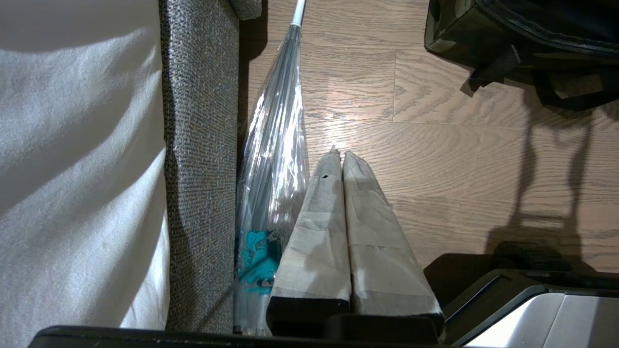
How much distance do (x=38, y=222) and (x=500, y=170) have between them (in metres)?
0.64

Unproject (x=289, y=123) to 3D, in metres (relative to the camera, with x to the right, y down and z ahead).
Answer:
(-0.035, -0.087, 0.554)

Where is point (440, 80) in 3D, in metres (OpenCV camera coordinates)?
(0.238, -0.169, 0.581)

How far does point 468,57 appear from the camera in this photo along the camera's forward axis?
0.57m

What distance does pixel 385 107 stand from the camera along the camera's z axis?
1.918 ft

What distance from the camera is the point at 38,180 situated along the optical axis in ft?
0.46

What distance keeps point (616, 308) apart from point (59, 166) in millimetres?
487

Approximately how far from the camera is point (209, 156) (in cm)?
34.6

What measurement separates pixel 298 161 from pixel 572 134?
0.50 meters

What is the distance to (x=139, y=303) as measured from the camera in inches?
8.56

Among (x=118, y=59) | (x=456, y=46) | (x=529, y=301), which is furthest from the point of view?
(x=456, y=46)

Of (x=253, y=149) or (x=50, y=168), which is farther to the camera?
(x=253, y=149)

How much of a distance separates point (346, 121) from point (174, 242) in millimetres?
395

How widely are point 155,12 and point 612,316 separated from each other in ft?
1.69

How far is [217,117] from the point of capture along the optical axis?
0.37m

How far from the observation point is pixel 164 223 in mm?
252

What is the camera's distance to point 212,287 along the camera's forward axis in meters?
0.37

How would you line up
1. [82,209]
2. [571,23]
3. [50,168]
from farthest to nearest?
1. [571,23]
2. [82,209]
3. [50,168]

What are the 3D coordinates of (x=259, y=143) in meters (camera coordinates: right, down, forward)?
(-0.084, -0.051, 0.542)

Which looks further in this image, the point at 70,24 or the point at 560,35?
the point at 560,35

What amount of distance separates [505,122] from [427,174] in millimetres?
169

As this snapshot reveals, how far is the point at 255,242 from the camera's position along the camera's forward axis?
499 mm
